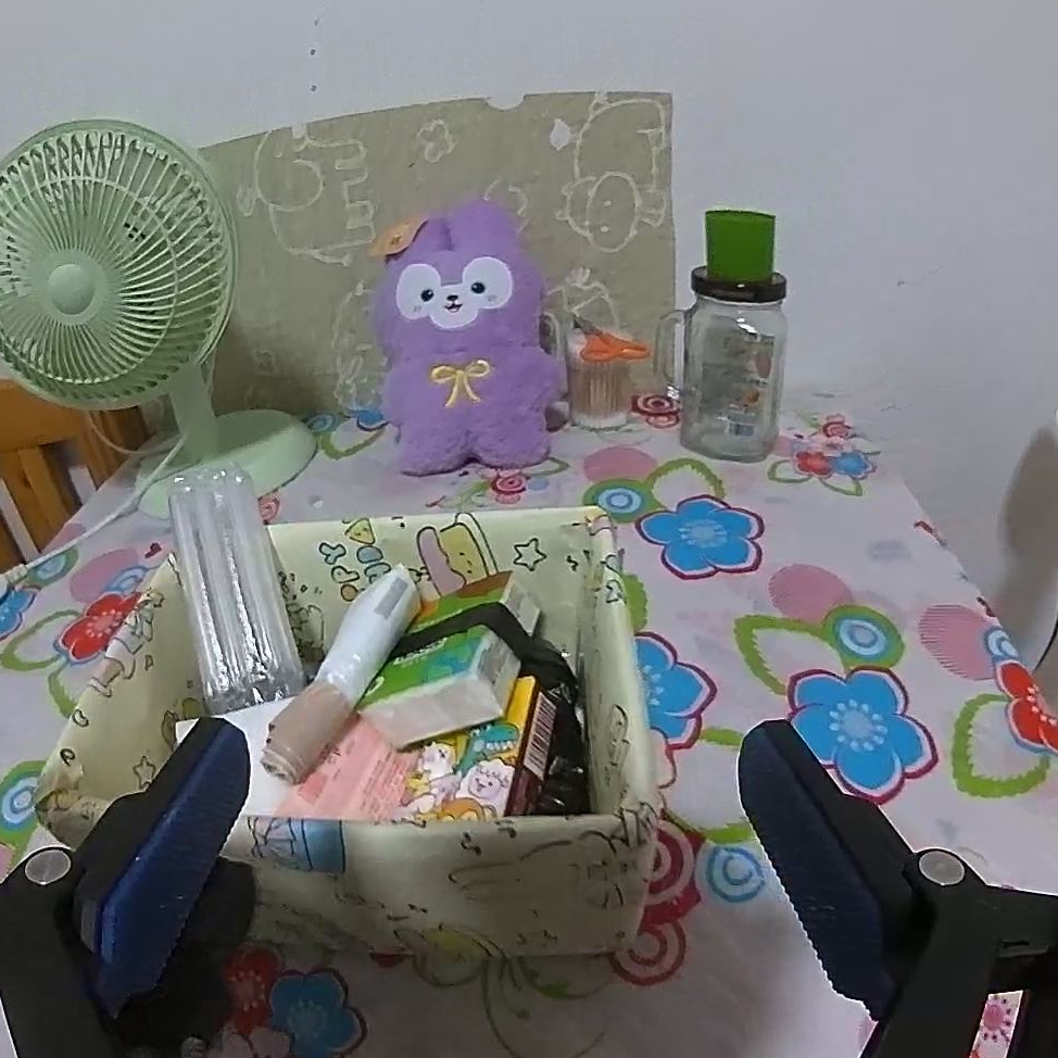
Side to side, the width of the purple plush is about 122 mm.
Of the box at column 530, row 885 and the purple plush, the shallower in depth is the box.
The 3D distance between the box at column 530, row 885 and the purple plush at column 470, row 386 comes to 377 mm.
